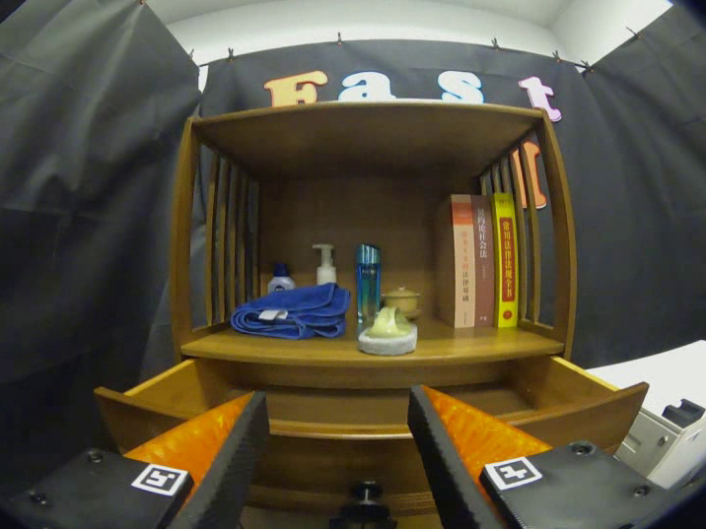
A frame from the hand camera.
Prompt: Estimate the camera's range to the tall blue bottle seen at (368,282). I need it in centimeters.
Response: 70.3

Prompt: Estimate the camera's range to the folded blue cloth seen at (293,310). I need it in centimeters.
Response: 52.5

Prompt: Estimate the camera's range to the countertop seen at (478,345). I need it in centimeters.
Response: 42.9

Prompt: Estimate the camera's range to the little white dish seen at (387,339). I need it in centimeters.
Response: 40.5

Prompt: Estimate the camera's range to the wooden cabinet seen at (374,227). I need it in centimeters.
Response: 76.7

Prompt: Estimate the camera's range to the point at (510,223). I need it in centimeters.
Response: 55.1

